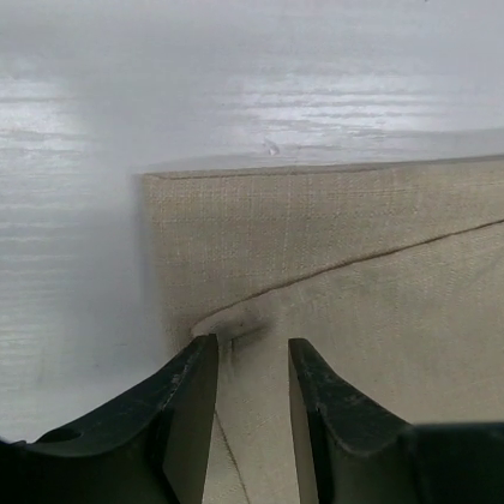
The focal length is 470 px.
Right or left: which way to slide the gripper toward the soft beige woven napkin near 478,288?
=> right
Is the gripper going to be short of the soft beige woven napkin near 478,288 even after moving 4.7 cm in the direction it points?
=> no
